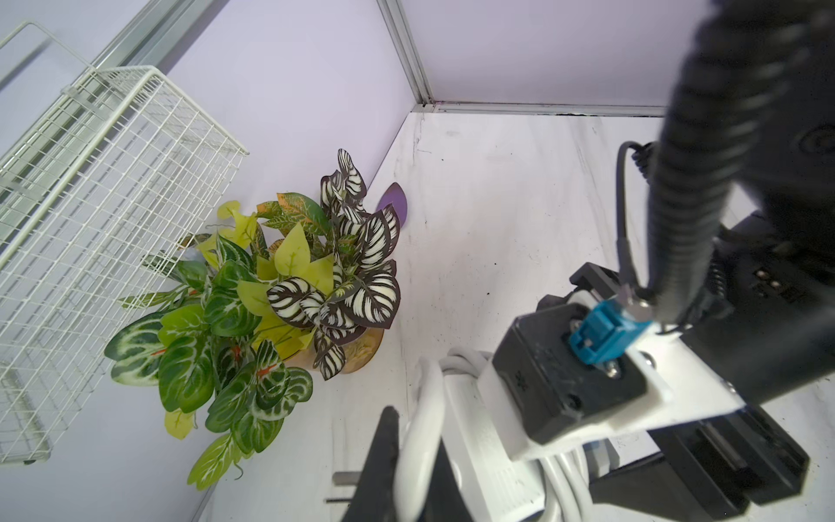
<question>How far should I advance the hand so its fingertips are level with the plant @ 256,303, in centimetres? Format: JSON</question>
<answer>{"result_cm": 16.3}</answer>
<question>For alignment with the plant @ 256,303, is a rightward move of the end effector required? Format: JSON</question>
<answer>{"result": false}</answer>
